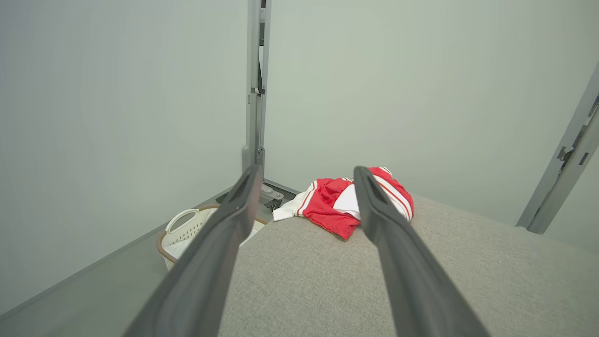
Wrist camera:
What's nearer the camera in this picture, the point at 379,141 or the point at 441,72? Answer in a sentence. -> The closer one is the point at 441,72.
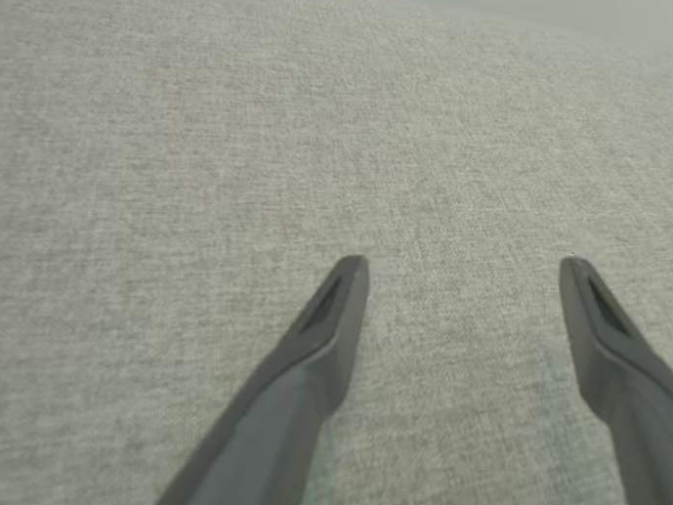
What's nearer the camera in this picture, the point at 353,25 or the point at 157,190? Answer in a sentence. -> The closer one is the point at 157,190.
